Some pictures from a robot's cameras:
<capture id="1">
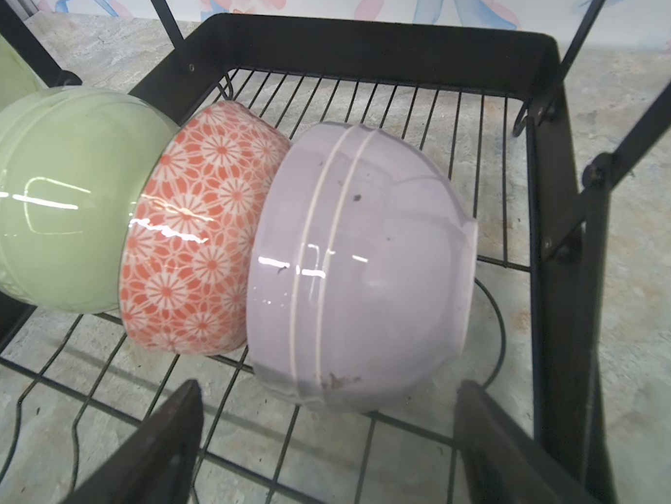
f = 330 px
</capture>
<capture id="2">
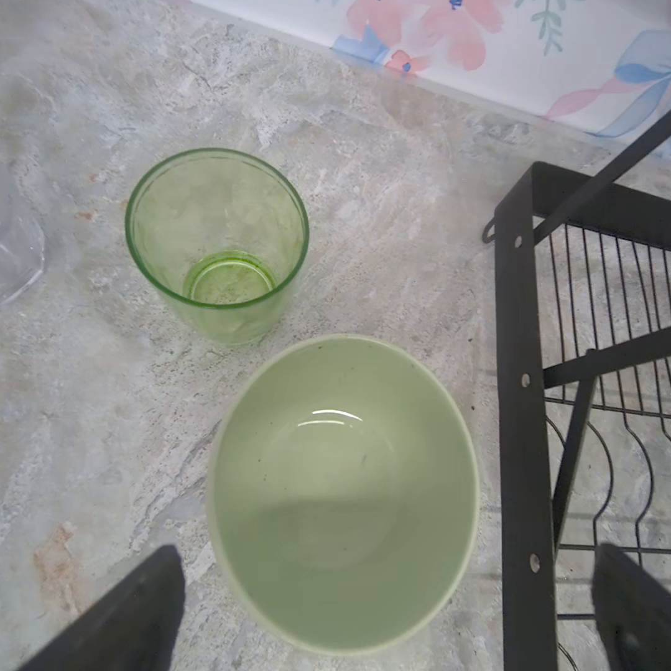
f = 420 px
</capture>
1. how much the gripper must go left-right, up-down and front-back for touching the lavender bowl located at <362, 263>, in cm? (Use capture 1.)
Right: 1.1 centimetres / up: 3.2 centimetres / forward: 1.7 centimetres.
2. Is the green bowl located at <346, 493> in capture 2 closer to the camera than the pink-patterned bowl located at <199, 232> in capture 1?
No.
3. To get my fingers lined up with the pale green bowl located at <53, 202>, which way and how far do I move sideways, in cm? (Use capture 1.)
Left: 10.9 centimetres.
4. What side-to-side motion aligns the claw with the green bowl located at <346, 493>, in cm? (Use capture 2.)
Left: 2.1 centimetres.
